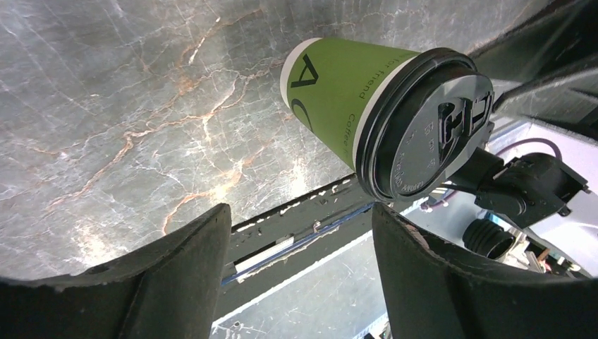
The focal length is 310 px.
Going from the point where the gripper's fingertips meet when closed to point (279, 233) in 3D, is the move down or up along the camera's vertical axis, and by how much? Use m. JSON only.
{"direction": "down", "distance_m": 0.047}

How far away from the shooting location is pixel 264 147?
250 millimetres

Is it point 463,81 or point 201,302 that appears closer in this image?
point 201,302

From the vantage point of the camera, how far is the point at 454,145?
17.0 cm

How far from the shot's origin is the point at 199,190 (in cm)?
23.6

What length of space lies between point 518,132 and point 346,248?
0.455 meters

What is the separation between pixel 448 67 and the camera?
14.4 centimetres

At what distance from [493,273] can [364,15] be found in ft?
0.752

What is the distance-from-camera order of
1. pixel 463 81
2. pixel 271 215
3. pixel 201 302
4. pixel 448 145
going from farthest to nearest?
pixel 271 215 > pixel 448 145 > pixel 463 81 > pixel 201 302

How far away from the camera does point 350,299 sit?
0.527 meters

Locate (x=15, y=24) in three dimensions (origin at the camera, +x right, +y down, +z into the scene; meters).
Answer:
(-0.127, -0.065, 0.134)

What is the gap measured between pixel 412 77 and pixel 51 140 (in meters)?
0.189

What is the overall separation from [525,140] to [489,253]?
11.18 inches

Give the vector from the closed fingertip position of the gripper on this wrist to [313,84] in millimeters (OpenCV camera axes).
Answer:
(8, -72, 38)

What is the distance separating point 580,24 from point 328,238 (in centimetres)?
29.3

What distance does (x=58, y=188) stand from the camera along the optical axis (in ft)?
0.580

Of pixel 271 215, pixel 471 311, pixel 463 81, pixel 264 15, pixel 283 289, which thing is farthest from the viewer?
pixel 283 289

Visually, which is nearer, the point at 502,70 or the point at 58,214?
the point at 58,214

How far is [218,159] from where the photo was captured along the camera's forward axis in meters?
0.231

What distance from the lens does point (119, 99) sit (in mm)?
172

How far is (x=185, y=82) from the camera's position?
189 millimetres

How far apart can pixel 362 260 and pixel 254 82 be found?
1.153ft

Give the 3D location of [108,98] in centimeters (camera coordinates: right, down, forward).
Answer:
(-10.9, -4.0, 16.9)

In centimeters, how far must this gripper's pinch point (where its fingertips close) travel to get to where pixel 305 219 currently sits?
19.0

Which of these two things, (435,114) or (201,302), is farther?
(435,114)

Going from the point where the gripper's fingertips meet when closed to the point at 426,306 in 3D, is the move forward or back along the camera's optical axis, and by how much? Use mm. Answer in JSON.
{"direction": "back", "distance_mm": 66}

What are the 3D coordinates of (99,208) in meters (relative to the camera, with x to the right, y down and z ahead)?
(-0.134, 0.025, 0.197)
